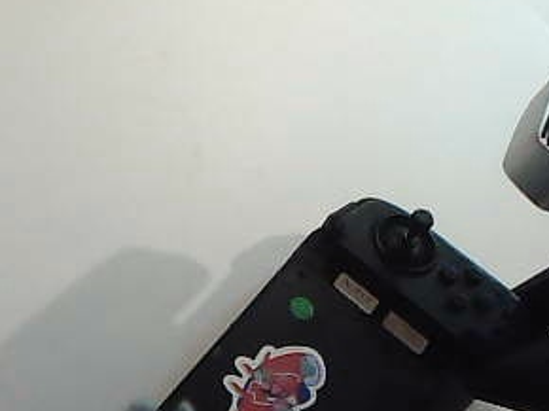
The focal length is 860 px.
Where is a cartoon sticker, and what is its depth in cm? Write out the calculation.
Pixel: (275, 385)
Endpoints: (229, 393), (314, 396)
Size in pixels = sqrt((314 - 229)^2 + (396 - 393)^2) = 85 px
True size ≈ 3.5 cm
Distance = focal length * true size / size in pixels = 860 * 3.5 / 85 = 35.4 cm
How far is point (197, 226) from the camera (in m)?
0.40
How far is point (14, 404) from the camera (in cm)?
32.0
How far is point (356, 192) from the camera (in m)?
0.45
